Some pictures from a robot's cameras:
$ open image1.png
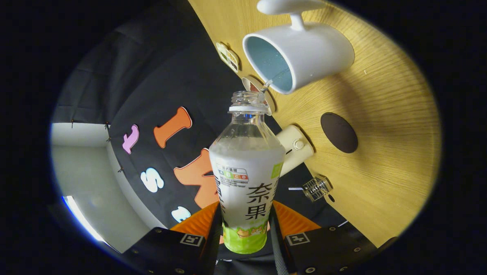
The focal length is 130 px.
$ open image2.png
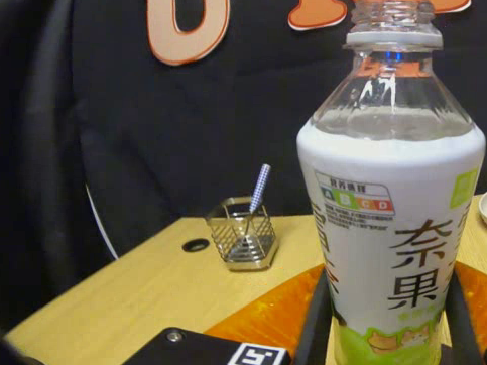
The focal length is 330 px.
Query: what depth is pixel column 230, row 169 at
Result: 67.4 centimeters.
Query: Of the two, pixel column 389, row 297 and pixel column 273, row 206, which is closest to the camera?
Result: Pixel column 389, row 297.
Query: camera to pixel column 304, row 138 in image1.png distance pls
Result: 33.9 centimeters.
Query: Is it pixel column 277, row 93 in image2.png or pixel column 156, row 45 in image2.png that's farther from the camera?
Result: Pixel column 156, row 45 in image2.png.
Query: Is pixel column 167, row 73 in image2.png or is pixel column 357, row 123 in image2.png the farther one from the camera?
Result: Pixel column 167, row 73 in image2.png.
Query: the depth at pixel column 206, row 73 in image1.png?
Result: 64.1 centimeters.
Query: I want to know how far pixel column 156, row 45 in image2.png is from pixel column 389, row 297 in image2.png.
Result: 72.6 centimeters.
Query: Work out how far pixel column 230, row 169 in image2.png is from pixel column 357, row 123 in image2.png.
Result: 59.9 centimeters.
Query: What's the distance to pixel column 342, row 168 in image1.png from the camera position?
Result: 25.5 centimeters.
